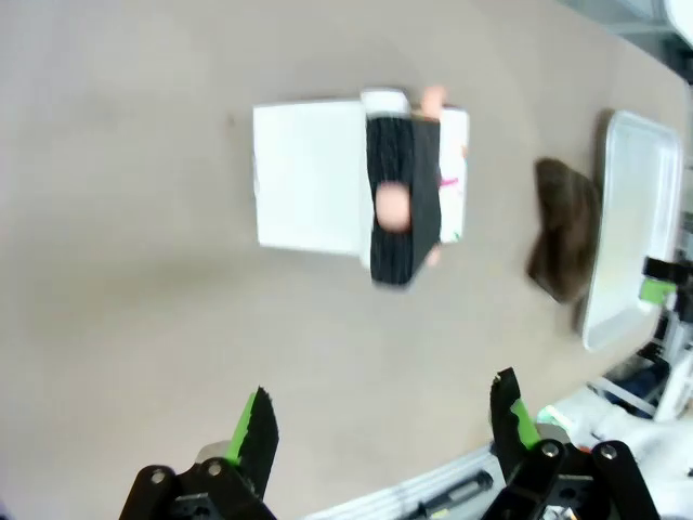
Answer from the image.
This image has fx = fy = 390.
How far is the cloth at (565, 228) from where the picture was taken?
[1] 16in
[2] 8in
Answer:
[1] 16in
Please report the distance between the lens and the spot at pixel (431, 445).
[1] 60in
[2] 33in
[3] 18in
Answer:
[3] 18in
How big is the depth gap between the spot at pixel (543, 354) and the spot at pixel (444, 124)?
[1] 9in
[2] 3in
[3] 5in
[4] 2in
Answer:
[1] 9in
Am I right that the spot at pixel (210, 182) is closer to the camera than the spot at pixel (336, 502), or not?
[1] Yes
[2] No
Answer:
[1] Yes
